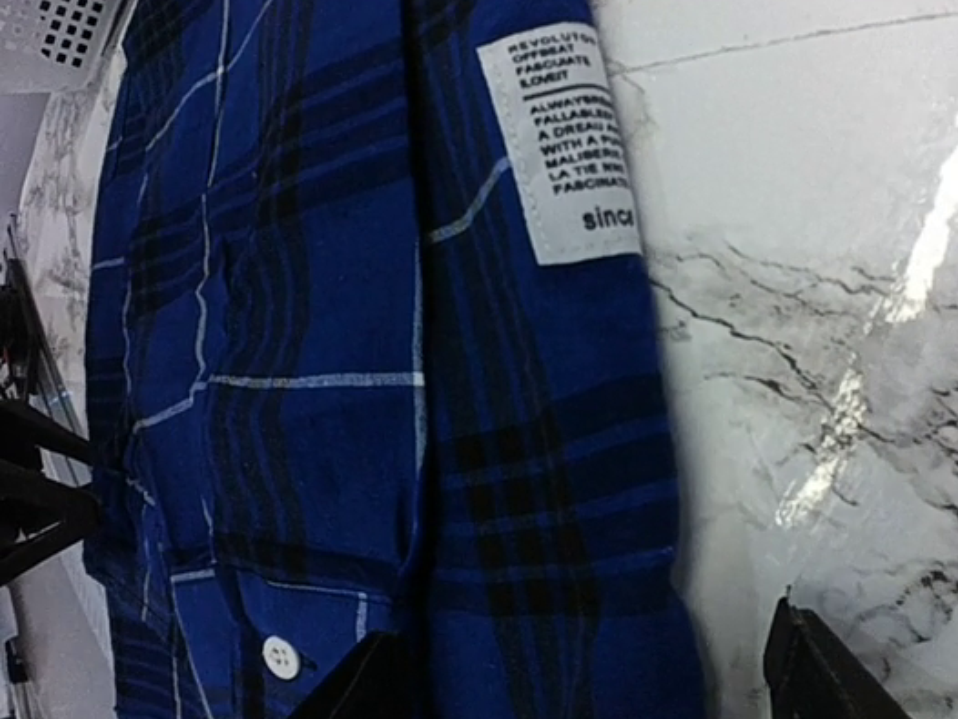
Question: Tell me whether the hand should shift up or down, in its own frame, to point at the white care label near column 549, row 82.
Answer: up

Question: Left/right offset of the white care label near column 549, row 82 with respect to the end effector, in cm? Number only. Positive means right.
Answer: -0.4

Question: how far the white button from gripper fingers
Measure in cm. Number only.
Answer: 9.4

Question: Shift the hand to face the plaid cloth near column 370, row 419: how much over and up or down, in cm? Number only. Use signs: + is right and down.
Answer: -4.3, -1.6

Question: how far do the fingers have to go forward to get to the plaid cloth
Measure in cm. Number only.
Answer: 4.9

